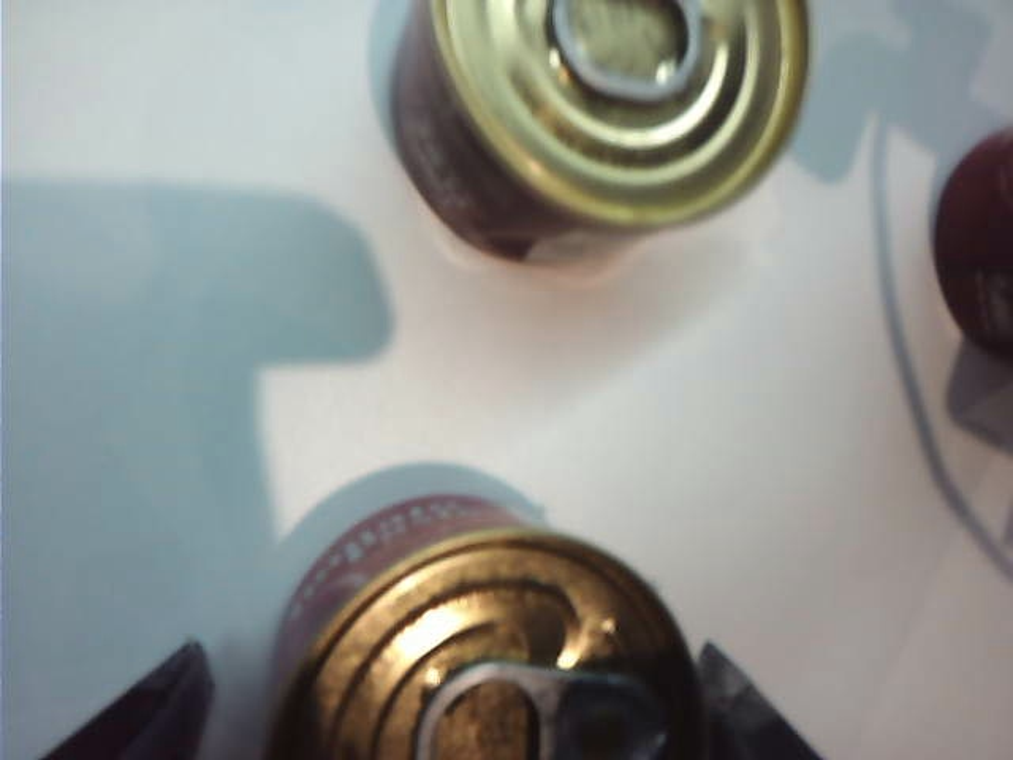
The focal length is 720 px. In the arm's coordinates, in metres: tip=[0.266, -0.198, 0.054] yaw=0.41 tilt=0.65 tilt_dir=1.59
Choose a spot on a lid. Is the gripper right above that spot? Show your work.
Lid: pixel (489, 665)
Going straight down, the gripper lands at: (449, 669)
Gap right in the picture ≈ 0.003 m
Gap up in the picture ≈ 0.003 m
Picture right, in the arm's axes = (cos(yaw), sin(yaw)) = (cos(0.41), sin(0.41)) = (0.917, 0.399)
Picture up, in the arm's axes = (-sin(yaw), cos(yaw)) = (-0.399, 0.917)
Move = gap right × picture right + gap up × picture up = 0.003 × (0.917, 0.399) + 0.003 × (-0.399, 0.917) = (0.002, 0.004) m
Target = tip + move = (0.266, -0.198) + (0.002, 0.004) = (0.268, -0.194) m
Length of the move = √(0.002² + 0.004²) = 0.004 m
Lined up (within 0.02 m)? 0.004 < 0.02, so yes
